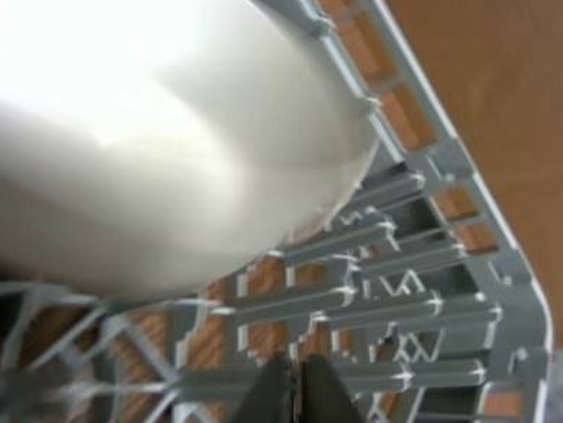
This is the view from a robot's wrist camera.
I'm trying to figure out if pixel (427, 383) or pixel (224, 357) is closer to the camera. Which?
Answer:
Pixel (224, 357) is in front.
Give me the range from the camera to pixel (83, 377). Use cm. A rough figure will do.
Answer:
It's roughly 19 centimeters from the lens.
Distance of pixel (128, 329) from camera < 9 centimeters? Return a boolean.
Answer:
false
